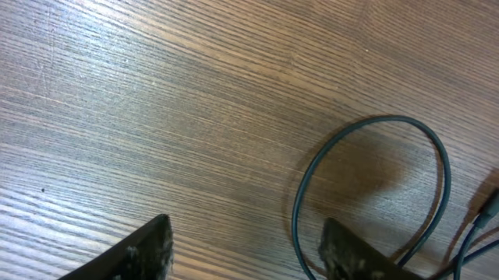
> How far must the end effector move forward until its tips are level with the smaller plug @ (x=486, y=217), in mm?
Approx. 89 mm.
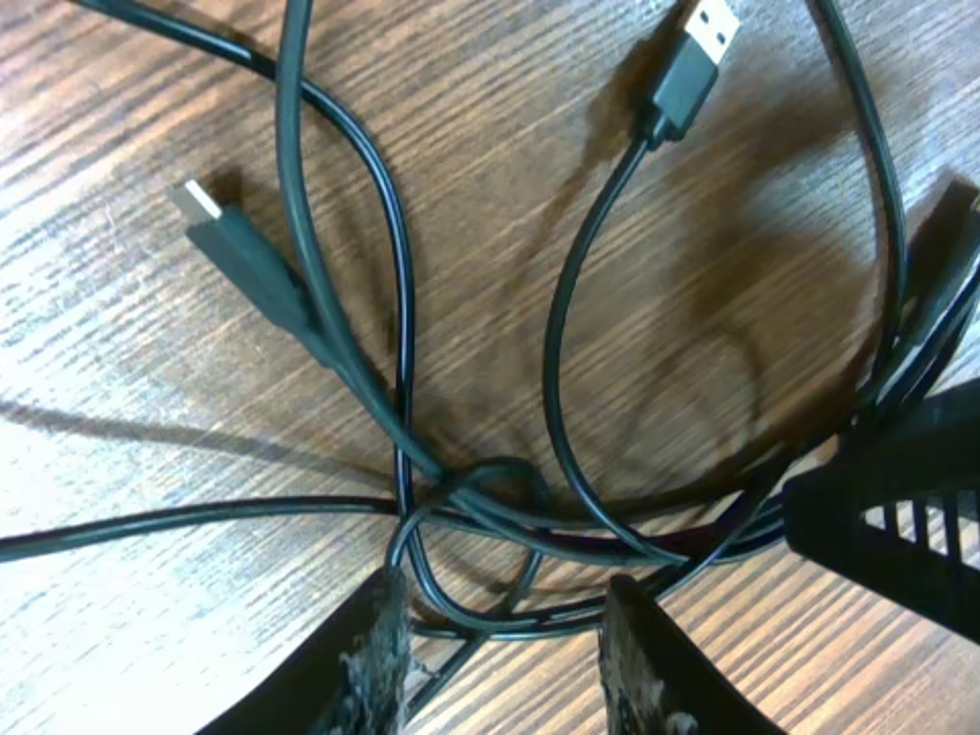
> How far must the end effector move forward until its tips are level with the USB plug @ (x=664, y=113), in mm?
Approx. 70 mm.
